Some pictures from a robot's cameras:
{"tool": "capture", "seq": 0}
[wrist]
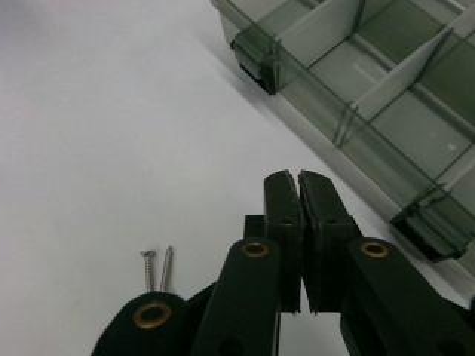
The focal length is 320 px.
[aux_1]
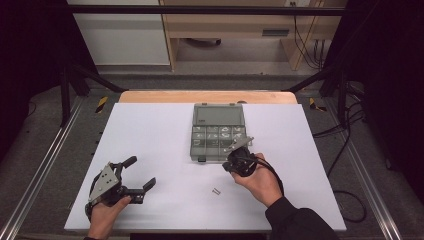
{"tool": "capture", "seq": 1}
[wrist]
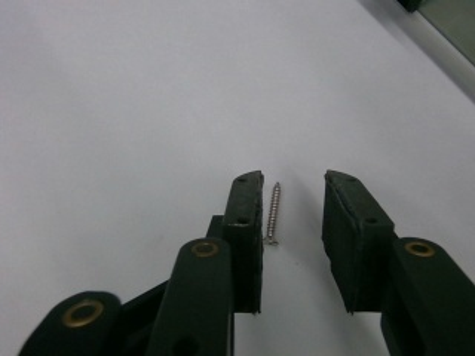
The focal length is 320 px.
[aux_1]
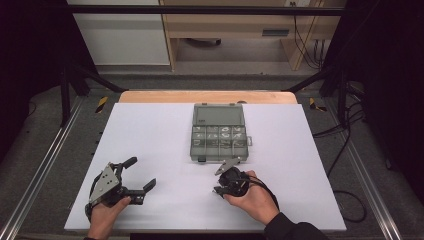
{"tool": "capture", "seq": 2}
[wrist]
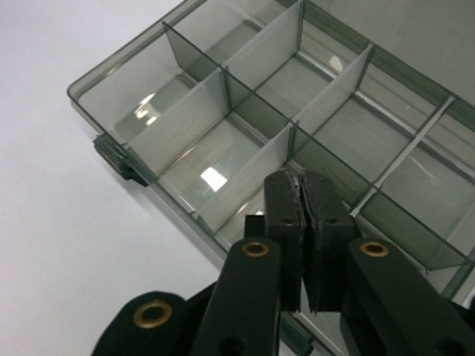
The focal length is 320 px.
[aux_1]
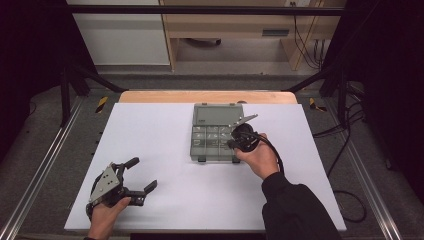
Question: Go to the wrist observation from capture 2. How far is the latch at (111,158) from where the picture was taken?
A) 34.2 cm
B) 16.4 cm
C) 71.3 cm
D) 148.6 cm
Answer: B

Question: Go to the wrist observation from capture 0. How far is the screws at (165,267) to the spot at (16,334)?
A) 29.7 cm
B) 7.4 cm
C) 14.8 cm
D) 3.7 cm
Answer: B

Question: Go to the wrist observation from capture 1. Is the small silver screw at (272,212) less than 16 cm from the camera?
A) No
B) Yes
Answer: B

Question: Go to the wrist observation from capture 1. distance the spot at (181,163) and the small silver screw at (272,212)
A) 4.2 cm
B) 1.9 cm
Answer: A

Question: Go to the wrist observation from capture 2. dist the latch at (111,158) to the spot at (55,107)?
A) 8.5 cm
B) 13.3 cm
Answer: A

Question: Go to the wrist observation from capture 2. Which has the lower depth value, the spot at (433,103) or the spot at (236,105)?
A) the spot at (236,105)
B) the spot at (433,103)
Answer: B

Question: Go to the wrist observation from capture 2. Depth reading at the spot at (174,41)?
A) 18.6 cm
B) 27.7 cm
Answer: A

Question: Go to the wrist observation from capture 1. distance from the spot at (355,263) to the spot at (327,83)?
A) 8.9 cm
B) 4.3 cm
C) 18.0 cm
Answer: A

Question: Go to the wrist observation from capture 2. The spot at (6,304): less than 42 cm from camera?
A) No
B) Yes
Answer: B

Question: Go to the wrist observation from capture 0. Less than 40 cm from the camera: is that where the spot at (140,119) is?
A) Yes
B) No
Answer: A

